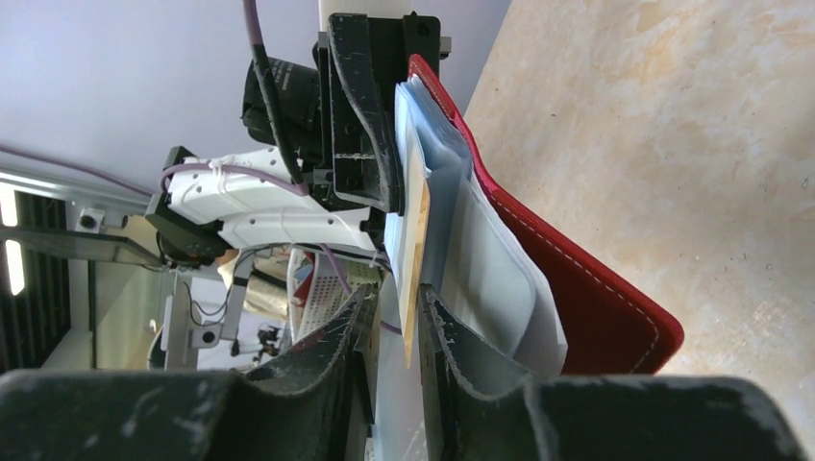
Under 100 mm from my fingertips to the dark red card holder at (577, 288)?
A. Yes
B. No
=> A
